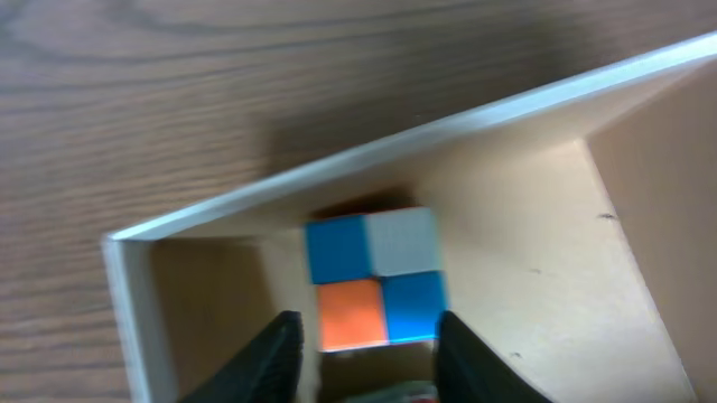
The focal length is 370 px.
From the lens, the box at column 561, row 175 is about 7.3 inches away.
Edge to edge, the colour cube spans 1.8 inches.
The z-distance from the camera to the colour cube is 5.4 inches.
